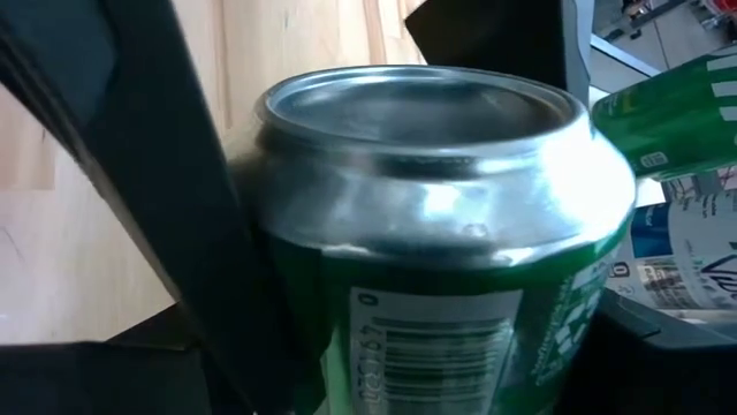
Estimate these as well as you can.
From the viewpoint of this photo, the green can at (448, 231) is 2.0 inches away.
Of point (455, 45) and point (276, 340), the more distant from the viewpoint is point (455, 45).
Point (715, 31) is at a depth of 156.6 inches.
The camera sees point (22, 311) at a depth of 7.4 inches.
